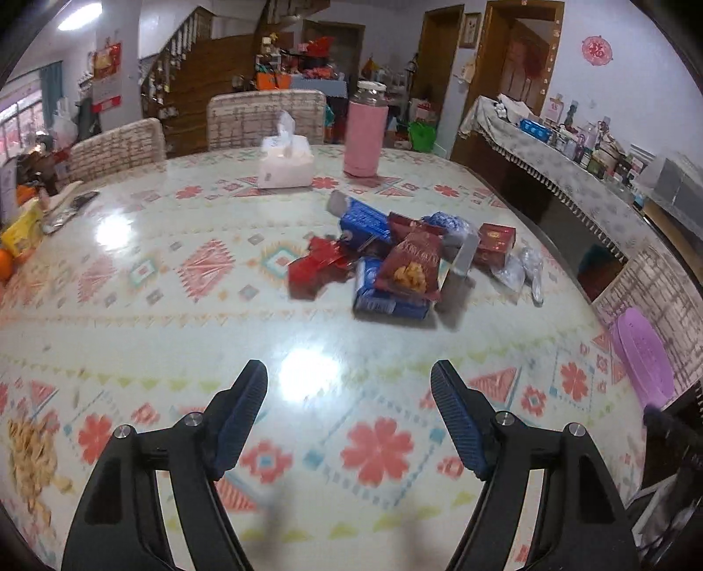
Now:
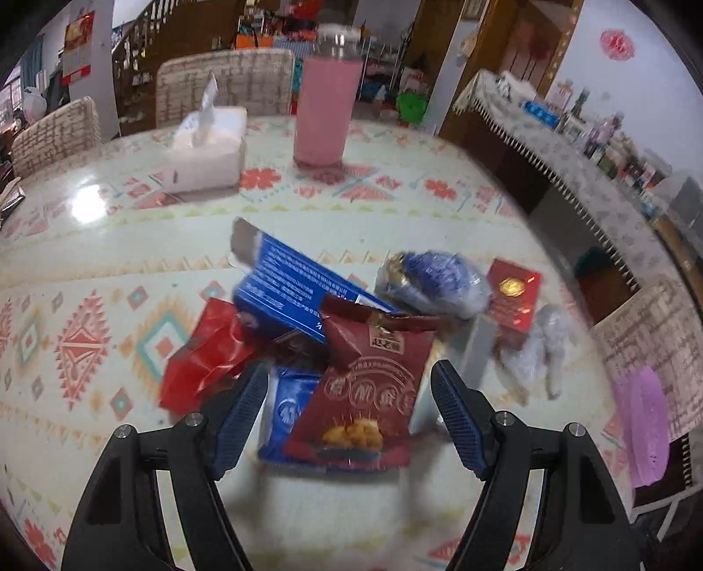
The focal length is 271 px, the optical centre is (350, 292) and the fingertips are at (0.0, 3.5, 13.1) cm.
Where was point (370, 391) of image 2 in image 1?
[416, 249]
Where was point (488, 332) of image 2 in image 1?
[474, 241]
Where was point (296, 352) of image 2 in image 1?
[370, 255]
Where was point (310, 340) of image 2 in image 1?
[380, 241]
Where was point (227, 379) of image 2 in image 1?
[331, 268]
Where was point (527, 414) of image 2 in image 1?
[518, 310]
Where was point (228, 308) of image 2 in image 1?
[326, 239]
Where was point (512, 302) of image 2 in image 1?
[494, 241]
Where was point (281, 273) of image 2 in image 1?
[363, 213]
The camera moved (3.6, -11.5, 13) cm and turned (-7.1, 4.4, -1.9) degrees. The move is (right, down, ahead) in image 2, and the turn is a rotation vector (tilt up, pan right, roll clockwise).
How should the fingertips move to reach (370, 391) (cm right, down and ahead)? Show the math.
In image 1: (416, 249)
Lens distortion: small
With the camera's turn undone = (416, 249) rotated by (7.1, -4.4, 1.9) degrees = (398, 217)
Parallax in y = 217 - 391 = -174 px
Pixels from centre = 217 - 292 = -75 px
Depth = (focal length * move down - pixels from centre * move ahead) / parallax = (271 * (-11.5) - (-75) * 13) / (-174) = (-3116.5 - (-975)) / (-174) = -2141.5 / (-174) = 12.3 cm
Right of the camera ≈ 1.0 cm
Down from the camera ≈ 4.7 cm
Offset = (right, down, depth) - fingertips = (1.0, 4.7, 12.3) - (0.0, 3.5, 13.1) = (1.0, 1.2, -0.8) cm
Between the fingers? yes
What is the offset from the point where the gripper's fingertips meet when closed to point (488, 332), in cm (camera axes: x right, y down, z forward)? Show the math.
In image 1: (474, 241)
Lens distortion: too large to triangulate
Depth ≈ 15.2 cm
Right of the camera ≈ 8.6 cm
Down from the camera ≈ 2.5 cm
Offset = (right, down, depth) - fingertips = (8.6, 2.5, 15.2) - (0.0, 3.5, 13.1) = (8.6, -1.0, 2.1) cm
Between the fingers? no
